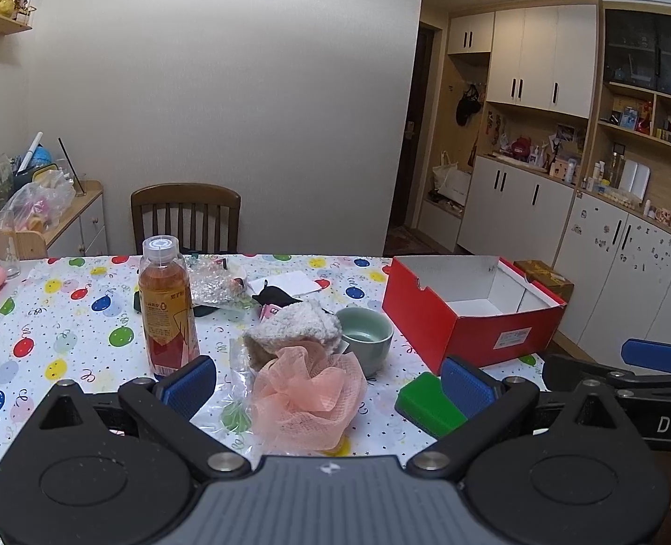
**distance camera the wooden chair
I need it in metres.**
~1.34 m

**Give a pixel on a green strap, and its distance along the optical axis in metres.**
No green strap in view, so I can't say.

**Distance from point <467, 132> to the open red shoebox at <473, 319>? I need it in metres.**
~3.18 m

**Relative to point <168, 238>, how far back does point <532, 90> sit? I need it in metres.**
~1.58 m

**Distance of point <556, 192> from the lens? I need it in metres.**
~1.94 m

**Find a green sponge and give the pixel.**
<426, 403>

